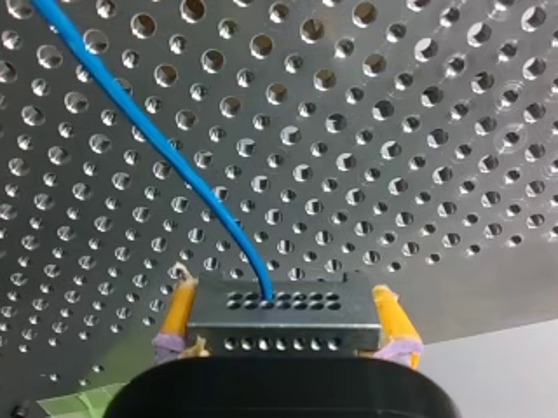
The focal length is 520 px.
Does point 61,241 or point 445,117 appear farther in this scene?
point 61,241

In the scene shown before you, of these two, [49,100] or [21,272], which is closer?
[49,100]

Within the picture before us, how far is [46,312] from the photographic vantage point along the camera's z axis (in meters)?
0.289

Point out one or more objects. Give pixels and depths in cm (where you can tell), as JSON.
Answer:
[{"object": "boxy grey connector", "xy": [283, 326], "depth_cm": 10.2}, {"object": "perforated metal worktop", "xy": [447, 131], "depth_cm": 22.6}, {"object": "smooth blue cable", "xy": [175, 159]}]

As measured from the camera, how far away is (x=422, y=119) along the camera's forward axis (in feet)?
0.729

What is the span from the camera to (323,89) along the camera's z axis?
21.4cm

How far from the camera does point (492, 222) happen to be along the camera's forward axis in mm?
255

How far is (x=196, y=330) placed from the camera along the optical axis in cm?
10.2

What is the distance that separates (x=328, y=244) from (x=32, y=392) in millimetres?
220

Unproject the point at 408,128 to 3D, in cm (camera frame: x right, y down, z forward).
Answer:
(5.6, -3.5, 22.7)

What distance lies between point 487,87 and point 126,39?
14.4 centimetres

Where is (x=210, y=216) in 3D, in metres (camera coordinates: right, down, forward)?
(-0.034, 0.004, 0.256)

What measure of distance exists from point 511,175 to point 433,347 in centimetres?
12.1

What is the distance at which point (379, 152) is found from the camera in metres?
0.231

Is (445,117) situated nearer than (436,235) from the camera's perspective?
Yes

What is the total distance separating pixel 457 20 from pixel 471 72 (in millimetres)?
23

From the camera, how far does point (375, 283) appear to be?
0.914ft

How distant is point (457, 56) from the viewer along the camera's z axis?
0.676 ft
